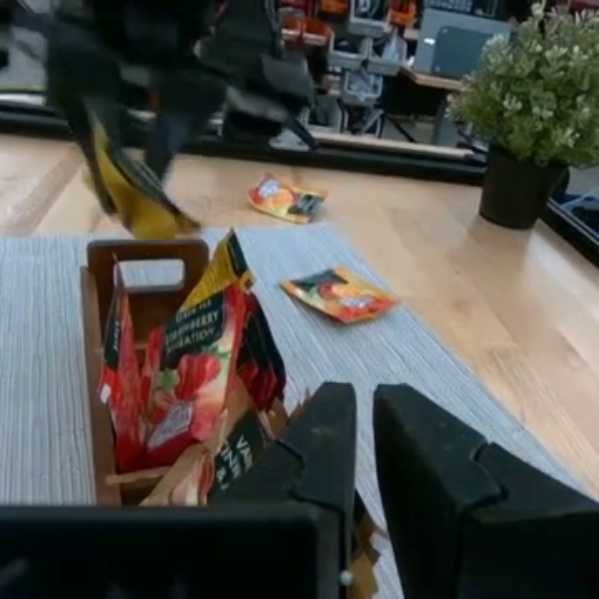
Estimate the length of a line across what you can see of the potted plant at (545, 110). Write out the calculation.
Actual size ~ 15.8 cm
Opposite edges: (492, 39), (587, 166)
Size in the image = sqrt((587 - 492)**2 + (166 - 39)**2) = 159 px
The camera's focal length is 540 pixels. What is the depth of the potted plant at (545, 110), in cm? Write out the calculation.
Depth = focal length * actual size / size in the image = 540 * 15.8 / 159 = 53.7 cm
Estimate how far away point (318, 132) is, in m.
0.805
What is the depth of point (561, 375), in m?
0.381
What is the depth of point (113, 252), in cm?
32.4
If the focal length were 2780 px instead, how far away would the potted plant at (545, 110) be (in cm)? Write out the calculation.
Depth = focal length * actual size / size in the image = 2780 * 15.8 / 159 = 276.3 cm
